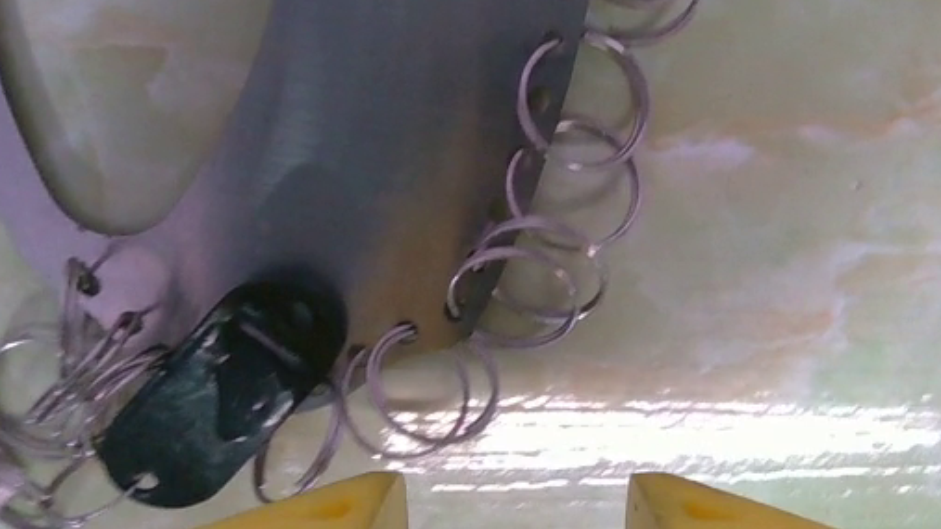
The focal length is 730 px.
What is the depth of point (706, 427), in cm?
13.7
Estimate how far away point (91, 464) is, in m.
0.137
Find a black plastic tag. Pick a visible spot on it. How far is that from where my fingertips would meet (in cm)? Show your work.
Where the fingertips would meet: pixel (515, 463), depth ≈ 9.5 cm
Black plastic tag: pixel (219, 392), depth ≈ 12.0 cm
Ahead = object depth - fingertip depth = 12.0 - 9.5 = 2.5 cm
Right of the fingertips ≈ -4.8 cm
Down from the fingertips ≈ -0.4 cm
Total distance = sqrt(ahead^2 + right^2 + down^2) = sqrt(2.5^2 + (-4.8)^2 + (-0.4)^2) = 5.4 cm
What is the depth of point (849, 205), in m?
0.130
